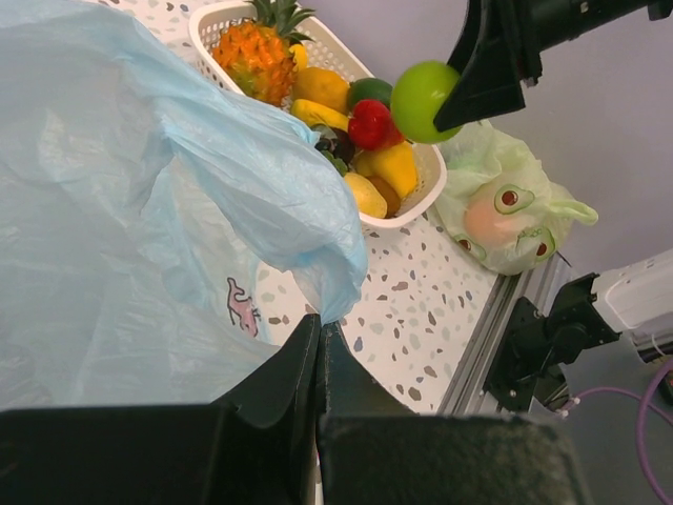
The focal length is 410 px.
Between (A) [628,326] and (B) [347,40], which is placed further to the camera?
(B) [347,40]

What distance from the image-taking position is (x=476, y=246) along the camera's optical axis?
2.083 ft

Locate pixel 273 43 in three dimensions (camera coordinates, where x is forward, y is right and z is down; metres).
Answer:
(0.472, -0.080, -0.246)

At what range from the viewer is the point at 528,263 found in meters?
0.658

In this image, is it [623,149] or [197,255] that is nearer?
[197,255]

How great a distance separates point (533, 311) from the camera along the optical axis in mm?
658

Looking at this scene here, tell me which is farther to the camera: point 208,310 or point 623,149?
point 623,149

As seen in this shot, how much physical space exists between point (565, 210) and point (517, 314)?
0.170 metres

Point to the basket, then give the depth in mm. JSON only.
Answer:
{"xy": [410, 214], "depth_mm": 492}

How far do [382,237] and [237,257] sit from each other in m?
0.232

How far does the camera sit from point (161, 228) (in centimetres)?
35.7

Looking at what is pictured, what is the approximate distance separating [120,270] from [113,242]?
0.96 inches

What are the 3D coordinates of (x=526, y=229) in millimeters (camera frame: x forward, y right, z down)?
(621, 279, -40)

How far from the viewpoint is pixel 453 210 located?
25.13 inches

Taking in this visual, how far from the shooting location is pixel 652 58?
0.573 m

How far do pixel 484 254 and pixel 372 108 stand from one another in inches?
11.20

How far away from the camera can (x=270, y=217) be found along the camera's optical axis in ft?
0.467

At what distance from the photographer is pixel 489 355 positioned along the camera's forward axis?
0.569 meters
